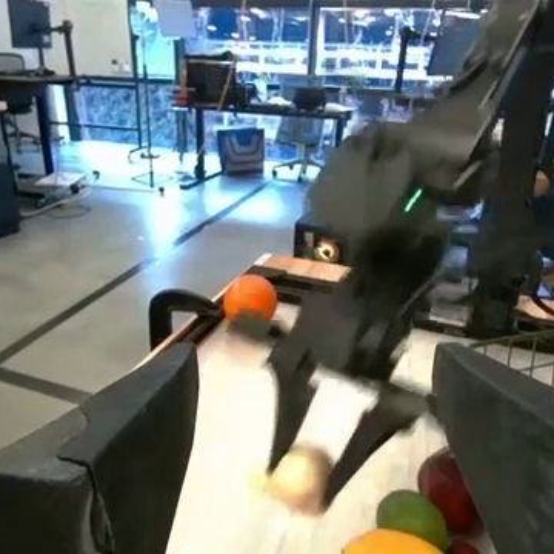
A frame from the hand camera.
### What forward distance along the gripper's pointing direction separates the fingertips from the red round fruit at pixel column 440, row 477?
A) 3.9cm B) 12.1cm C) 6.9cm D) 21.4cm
D

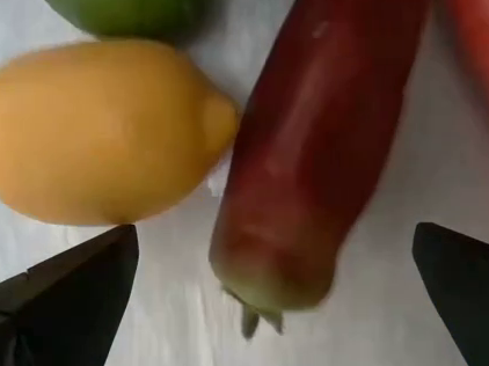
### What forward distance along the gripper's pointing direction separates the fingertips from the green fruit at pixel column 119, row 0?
1.1cm

